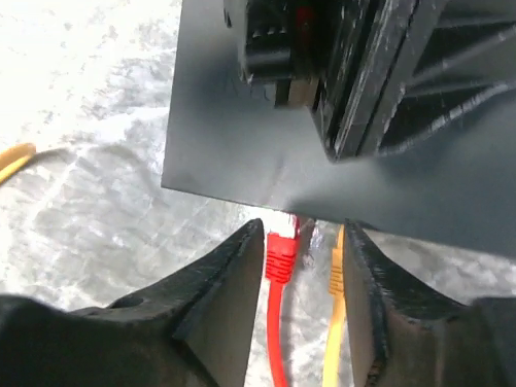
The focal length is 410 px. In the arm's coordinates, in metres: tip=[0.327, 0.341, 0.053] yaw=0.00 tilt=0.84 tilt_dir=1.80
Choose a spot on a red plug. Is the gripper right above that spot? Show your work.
Red plug: at (279, 249)
Going straight down, the gripper lands at: (312, 224)
Error right in the picture ≈ -0.017 m
Error up in the picture ≈ -0.013 m
Picture right, in the arm's axes = (cos(yaw), sin(yaw)) = (cos(0.00), sin(0.00)) = (1.000, 0.000)
Picture up, in the arm's axes = (-sin(yaw), cos(yaw)) = (0.000, 1.000)
Move = error right × picture right + error up × picture up = -0.017 × (1.000, 0.000) + (-0.013) × (0.000, 1.000) = (-0.017, -0.013) m
New position = tip + move = (0.327, 0.341) + (-0.017, -0.013) = (0.310, 0.328) m
Distance to move = √((-0.017)² + (-0.013)²) = 0.021 m
Lined up (within 0.02 m)? 0.021 ≥ 0.02, so no
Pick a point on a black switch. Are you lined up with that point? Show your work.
Black switch: at (226, 141)
Going straight down, the gripper lands at: (312, 224)
Error right in the picture ≈ -0.037 m
Error up in the picture ≈ 0.034 m
Picture right, in the arm's axes = (cos(yaw), sin(yaw)) = (cos(0.00), sin(0.00)) = (1.000, 0.000)
Picture up, in the arm's axes = (-sin(yaw), cos(yaw)) = (0.000, 1.000)
Move = error right × picture right + error up × picture up = -0.037 × (1.000, 0.000) + 0.034 × (0.000, 1.000) = (-0.037, 0.034) m
New position = tip + move = (0.327, 0.341) + (-0.037, 0.034) = (0.290, 0.375) m
Distance to move = √((-0.037)² + 0.034²) = 0.050 m
Lined up (within 0.02 m)? 0.050 ≥ 0.02, so no
